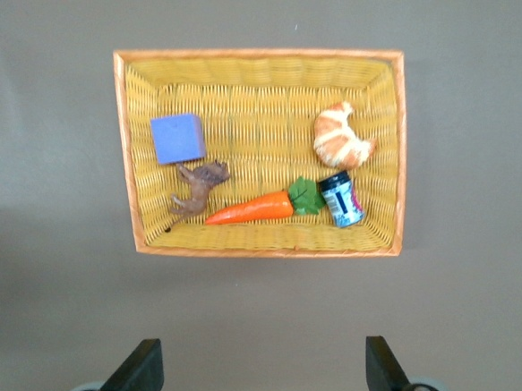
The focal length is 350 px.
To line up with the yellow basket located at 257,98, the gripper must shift left.
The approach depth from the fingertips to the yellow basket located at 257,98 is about 15 in.
